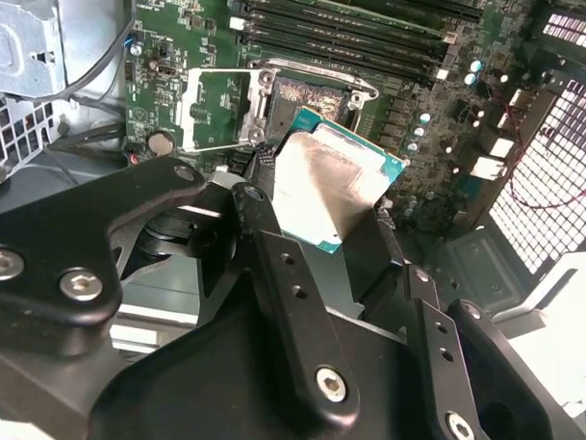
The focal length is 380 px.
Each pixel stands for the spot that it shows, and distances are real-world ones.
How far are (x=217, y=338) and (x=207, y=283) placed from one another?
4.1cm

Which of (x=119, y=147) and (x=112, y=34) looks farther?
(x=119, y=147)

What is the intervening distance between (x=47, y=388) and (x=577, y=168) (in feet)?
0.929

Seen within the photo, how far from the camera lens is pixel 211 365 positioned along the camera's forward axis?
0.064m

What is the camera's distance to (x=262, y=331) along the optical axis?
0.075m

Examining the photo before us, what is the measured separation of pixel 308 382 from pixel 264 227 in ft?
0.150

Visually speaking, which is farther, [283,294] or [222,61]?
[222,61]

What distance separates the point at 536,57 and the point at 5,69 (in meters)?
0.344

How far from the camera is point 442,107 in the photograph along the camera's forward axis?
302mm

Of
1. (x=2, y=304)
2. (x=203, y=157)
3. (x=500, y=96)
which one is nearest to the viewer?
(x=2, y=304)

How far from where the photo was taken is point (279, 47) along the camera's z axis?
27.7cm

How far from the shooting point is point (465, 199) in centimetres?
34.5

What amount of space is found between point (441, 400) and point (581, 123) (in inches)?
9.71

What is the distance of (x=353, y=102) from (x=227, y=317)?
0.833 feet

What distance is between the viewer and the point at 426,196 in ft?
1.146

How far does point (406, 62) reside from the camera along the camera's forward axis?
28.1 centimetres

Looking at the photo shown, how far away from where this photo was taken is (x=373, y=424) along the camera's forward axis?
6.6 cm

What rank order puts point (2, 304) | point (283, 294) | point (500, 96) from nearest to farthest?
point (2, 304) → point (283, 294) → point (500, 96)

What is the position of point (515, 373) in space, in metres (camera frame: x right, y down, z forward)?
(0.053, 0.037, 0.091)

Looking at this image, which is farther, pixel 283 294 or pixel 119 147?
pixel 119 147

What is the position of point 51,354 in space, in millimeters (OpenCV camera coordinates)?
(-37, 21, 58)

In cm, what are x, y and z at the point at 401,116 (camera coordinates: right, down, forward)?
(8.7, -8.2, 30.5)

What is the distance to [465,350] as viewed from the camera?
0.336 ft
